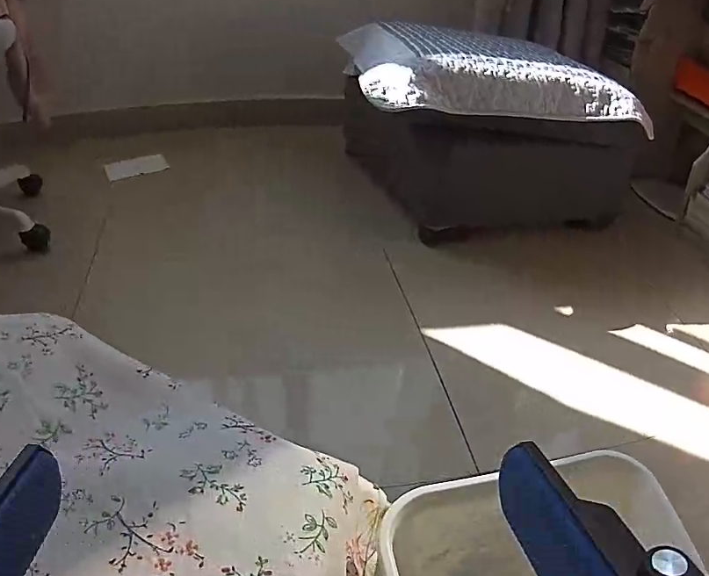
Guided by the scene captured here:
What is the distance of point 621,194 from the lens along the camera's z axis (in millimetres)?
1221

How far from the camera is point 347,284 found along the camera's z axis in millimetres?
995

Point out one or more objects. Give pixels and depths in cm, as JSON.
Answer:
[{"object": "white bin", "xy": [459, 500], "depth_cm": 34.5}]

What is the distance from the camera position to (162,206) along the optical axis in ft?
3.94

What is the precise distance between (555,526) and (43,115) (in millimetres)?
1396

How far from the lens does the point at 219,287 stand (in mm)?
960

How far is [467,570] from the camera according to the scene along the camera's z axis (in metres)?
0.42

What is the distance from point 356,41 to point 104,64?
81.8 centimetres

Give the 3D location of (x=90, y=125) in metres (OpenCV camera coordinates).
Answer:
(-0.844, -0.540, 1.557)

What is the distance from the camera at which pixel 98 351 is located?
17.22 inches

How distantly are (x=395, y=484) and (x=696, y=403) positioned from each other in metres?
0.57

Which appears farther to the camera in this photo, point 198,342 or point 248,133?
point 248,133

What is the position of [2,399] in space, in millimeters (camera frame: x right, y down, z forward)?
(-278, 89, 359)

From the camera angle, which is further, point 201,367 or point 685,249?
point 685,249

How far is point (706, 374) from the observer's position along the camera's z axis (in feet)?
2.81

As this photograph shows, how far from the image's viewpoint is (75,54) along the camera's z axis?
56.99 inches

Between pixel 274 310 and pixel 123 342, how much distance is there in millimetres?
260

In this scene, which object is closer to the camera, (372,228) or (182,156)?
(372,228)
